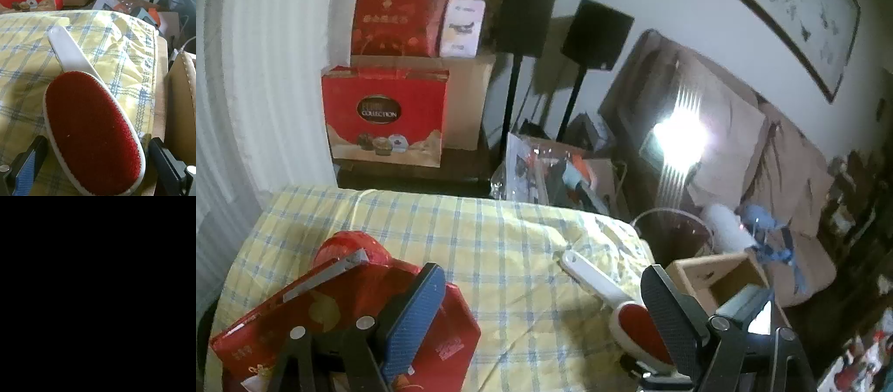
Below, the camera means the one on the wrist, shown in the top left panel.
> Which is farther from the spot the photo was taken from, the spot at 149,135 or the spot at 20,172?
the spot at 149,135
> What's the depth of the spot at 48,78 in this frame? Roughly is fine.
about 15 centimeters
> How far does the camera sit from the spot at 14,95? Roughly is fine.
about 14 centimeters
> Which one is more distant from the lens: the spot at 27,122 or the spot at 38,35?
the spot at 38,35
> I want to know how far the spot at 20,172 is from the spot at 149,135. Roughly is fine.
about 10 centimeters
